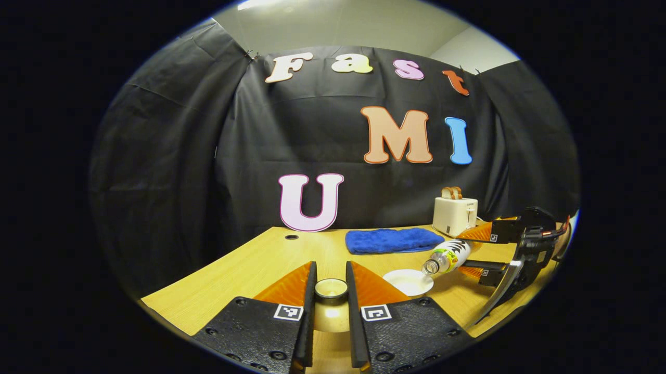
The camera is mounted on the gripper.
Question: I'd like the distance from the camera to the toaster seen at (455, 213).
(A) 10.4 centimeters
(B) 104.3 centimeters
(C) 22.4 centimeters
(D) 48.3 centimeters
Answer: (D) 48.3 centimeters

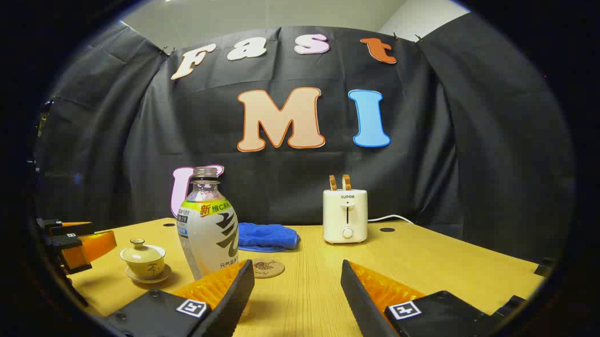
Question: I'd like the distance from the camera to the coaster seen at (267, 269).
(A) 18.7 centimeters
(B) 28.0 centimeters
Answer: (B) 28.0 centimeters

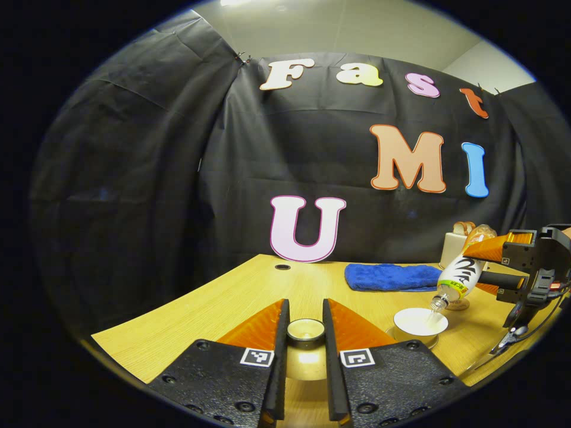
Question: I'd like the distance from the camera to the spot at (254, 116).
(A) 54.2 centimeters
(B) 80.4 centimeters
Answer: (B) 80.4 centimeters

